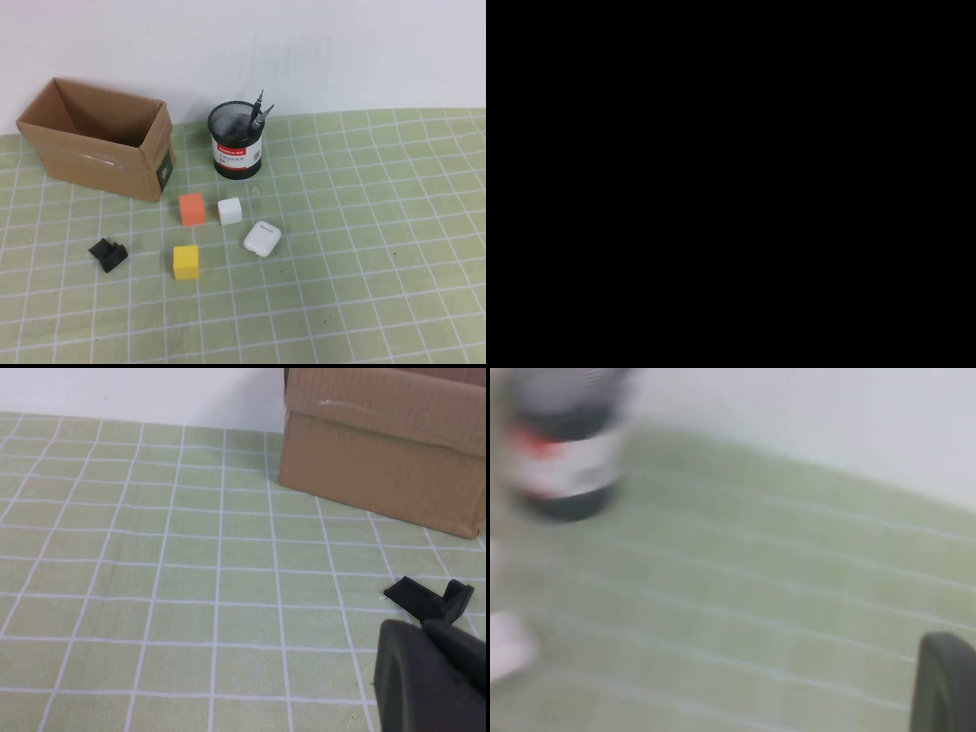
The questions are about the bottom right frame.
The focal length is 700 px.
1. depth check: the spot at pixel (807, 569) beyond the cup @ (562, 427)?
Yes
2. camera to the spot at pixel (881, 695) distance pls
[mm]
Roughly 474 mm.
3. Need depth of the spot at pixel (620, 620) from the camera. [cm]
Roughly 48.0 cm from the viewpoint.
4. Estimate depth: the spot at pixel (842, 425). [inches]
Its depth is about 22.3 in.
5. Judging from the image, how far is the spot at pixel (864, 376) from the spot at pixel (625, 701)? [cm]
Close to 29.6 cm.
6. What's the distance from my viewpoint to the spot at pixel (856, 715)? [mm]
It's roughly 460 mm from the lens.
